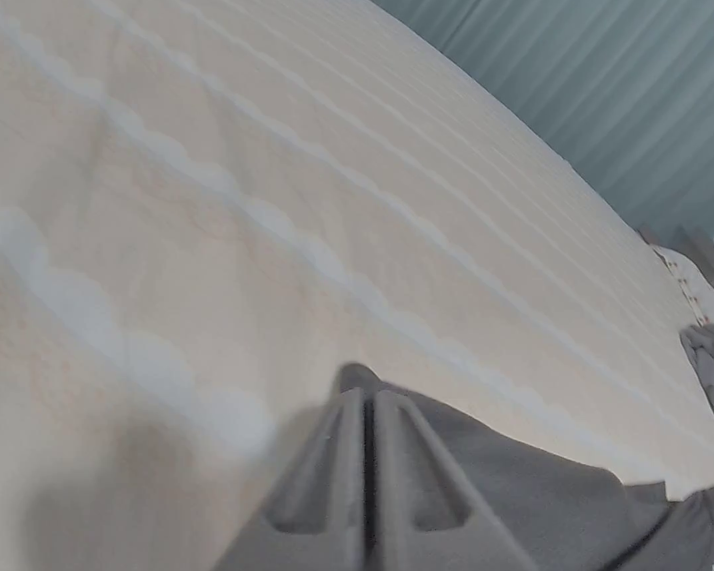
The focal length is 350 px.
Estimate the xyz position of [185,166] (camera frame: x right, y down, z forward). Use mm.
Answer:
(-75, -49, 135)

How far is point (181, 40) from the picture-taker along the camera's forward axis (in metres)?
0.18

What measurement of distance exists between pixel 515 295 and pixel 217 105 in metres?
0.23

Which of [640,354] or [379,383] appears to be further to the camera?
[640,354]

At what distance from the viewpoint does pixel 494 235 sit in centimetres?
27.4

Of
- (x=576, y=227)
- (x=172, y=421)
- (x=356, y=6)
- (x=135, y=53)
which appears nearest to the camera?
(x=172, y=421)

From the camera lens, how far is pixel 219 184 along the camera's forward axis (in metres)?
0.14

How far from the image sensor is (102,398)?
0.08 metres

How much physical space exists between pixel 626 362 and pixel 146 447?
385mm

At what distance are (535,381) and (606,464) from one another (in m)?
0.08

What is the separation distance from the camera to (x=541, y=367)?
20.3 centimetres

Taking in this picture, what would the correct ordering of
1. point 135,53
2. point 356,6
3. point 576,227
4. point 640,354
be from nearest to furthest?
point 135,53
point 640,354
point 576,227
point 356,6

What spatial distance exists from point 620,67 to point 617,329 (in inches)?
52.67

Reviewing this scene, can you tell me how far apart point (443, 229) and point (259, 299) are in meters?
0.15

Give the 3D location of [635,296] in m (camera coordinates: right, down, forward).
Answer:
(0.455, 0.036, 0.473)

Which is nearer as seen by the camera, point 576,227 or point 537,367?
point 537,367

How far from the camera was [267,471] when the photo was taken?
0.10 m

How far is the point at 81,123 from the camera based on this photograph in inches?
4.42

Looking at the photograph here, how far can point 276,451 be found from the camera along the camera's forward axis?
0.10m

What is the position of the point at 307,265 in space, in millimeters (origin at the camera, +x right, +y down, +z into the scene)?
(-21, -8, 147)

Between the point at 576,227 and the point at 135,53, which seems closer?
the point at 135,53

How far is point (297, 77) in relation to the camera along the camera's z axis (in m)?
0.24

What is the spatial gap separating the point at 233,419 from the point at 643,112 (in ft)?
5.65
